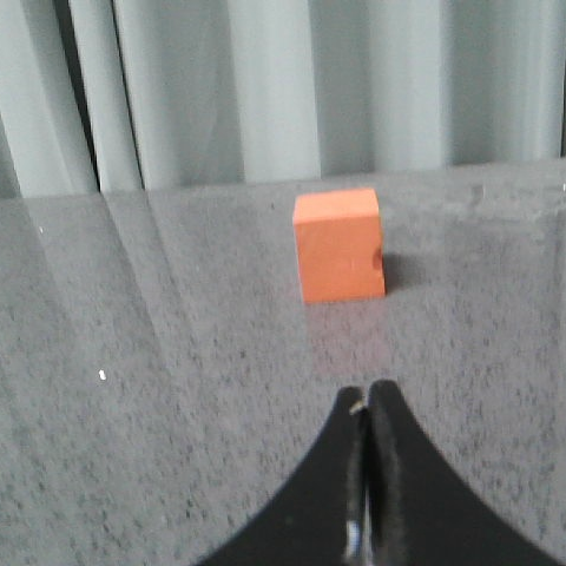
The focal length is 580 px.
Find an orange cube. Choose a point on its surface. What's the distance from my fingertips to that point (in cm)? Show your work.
Where the fingertips would meet: at (380, 428), depth ≈ 11.7 cm
Orange cube: at (339, 244), depth ≈ 39.8 cm
Ahead = object depth - fingertip depth = 39.8 - 11.7 = 28.1 cm
Right of the fingertips ≈ -2.1 cm
Down from the fingertips ≈ -4.9 cm
Distance = √(ahead² + right² + down²) = √(28.1² + (-2.1)² + (-4.9)²) = 28.6 cm
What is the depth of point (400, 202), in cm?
61.8
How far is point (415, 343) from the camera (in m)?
0.35
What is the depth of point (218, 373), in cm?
34.0
